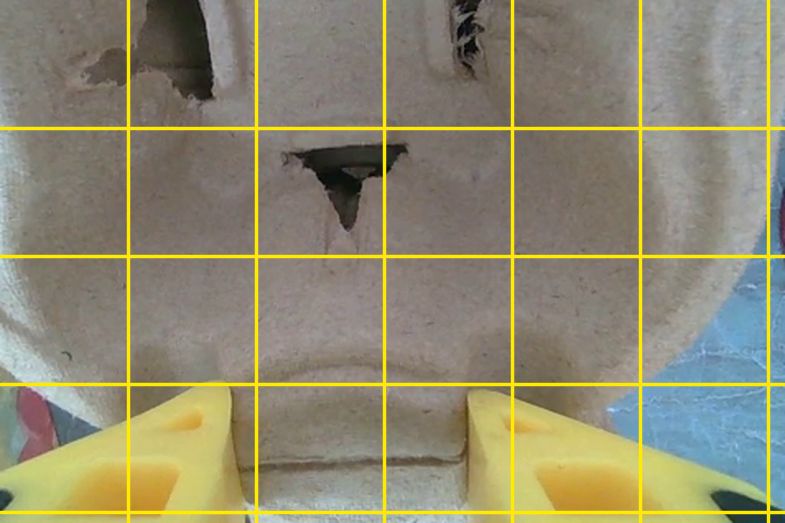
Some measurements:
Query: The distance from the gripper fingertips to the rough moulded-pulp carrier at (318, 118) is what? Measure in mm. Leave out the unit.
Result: 51
